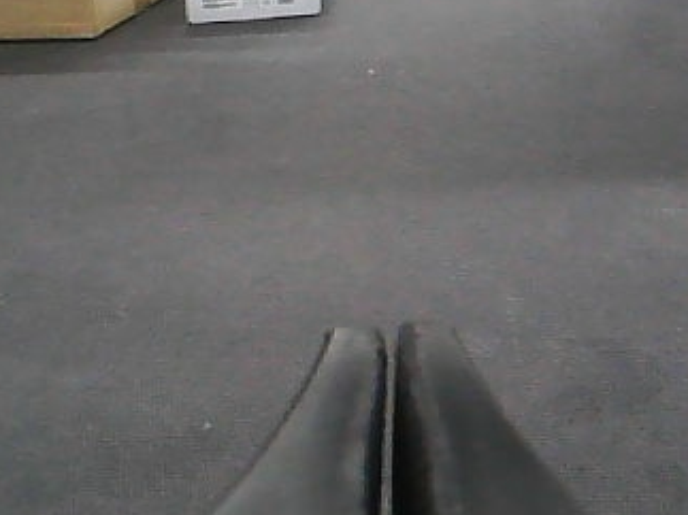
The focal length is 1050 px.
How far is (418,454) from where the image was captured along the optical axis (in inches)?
3.86

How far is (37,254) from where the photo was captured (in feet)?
2.03

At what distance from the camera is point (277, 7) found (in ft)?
3.56

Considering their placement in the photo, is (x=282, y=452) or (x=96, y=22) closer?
(x=282, y=452)

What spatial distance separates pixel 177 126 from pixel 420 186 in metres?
0.23

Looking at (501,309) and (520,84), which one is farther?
(520,84)

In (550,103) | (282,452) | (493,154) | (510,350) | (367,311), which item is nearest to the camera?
(282,452)

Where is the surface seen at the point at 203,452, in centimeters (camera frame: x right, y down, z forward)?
(-5.6, 7.7, 43.9)

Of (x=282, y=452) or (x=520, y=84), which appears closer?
(x=282, y=452)

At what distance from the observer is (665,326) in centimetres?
48.7

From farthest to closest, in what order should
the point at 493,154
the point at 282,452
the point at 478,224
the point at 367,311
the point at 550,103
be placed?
the point at 550,103
the point at 493,154
the point at 478,224
the point at 367,311
the point at 282,452

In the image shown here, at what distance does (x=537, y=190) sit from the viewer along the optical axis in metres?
0.64

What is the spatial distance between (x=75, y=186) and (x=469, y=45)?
1.313ft

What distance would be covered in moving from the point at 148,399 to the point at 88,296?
0.366 ft

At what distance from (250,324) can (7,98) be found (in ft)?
1.58

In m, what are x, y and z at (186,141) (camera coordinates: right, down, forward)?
(-0.115, -0.085, 0.770)

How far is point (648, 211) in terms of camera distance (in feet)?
1.96

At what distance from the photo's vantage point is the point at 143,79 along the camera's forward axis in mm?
924

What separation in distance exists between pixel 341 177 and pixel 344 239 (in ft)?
0.30

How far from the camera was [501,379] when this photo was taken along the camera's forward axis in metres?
0.46

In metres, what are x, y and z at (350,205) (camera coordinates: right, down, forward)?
(0.004, -0.032, 0.645)

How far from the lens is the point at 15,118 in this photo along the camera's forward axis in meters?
0.85

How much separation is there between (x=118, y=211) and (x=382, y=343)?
22.56 inches
